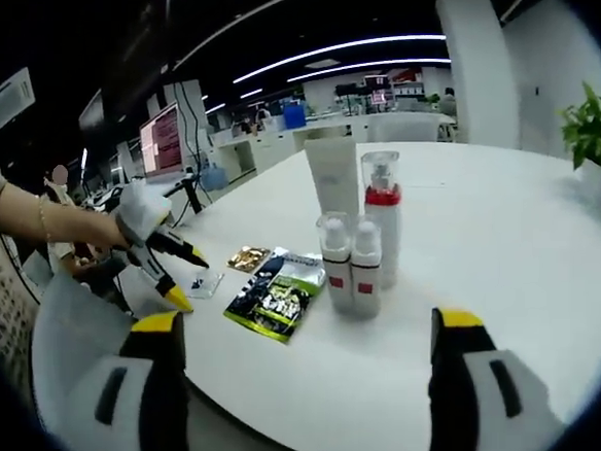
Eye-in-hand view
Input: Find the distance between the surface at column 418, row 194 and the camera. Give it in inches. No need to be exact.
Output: 18 in.
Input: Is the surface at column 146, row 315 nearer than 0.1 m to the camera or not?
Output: No.
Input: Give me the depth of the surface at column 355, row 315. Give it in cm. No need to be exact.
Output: 23 cm.
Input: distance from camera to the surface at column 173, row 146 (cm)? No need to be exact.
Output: 56 cm.
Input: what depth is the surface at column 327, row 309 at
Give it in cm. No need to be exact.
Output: 25 cm.
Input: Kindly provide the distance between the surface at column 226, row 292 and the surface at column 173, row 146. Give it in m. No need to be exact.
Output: 0.51 m.
